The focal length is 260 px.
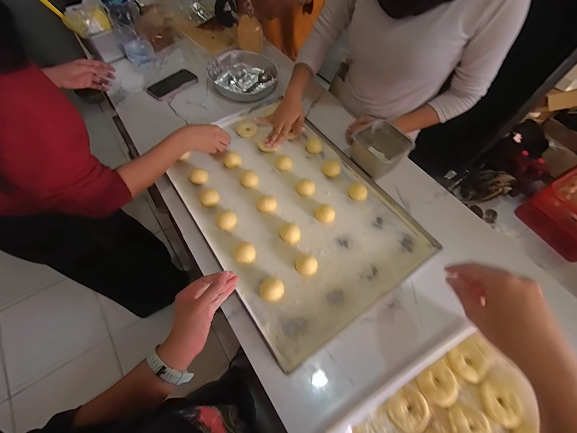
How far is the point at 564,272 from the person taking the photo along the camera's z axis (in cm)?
151.6

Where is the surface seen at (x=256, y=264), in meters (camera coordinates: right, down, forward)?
(-0.065, 0.098, 0.517)

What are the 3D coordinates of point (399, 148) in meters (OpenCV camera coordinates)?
(0.276, -0.169, 0.633)

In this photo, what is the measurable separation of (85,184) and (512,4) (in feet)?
2.708

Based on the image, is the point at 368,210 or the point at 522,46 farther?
the point at 522,46

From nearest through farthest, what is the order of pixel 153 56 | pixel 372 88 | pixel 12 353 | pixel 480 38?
pixel 480 38 < pixel 372 88 < pixel 153 56 < pixel 12 353

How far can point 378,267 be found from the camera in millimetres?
532

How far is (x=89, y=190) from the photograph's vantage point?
440 millimetres

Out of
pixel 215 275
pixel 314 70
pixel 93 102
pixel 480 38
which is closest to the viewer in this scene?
pixel 215 275

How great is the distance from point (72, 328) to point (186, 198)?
1.119 metres

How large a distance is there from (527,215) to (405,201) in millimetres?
1426

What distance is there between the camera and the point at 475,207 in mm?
1577

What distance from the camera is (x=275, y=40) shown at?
0.984m

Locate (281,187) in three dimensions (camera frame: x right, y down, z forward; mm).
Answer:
(-17, -70, 621)

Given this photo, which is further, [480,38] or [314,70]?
[314,70]

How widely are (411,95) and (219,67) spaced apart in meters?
0.588

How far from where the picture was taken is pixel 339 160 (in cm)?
67.1

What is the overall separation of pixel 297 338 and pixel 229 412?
6.25 inches

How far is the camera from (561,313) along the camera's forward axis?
0.535 m

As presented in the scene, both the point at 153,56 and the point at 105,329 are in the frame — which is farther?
the point at 105,329

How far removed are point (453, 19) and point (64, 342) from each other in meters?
1.774

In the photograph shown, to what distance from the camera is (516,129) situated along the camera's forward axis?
1571mm

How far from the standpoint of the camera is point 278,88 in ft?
2.611
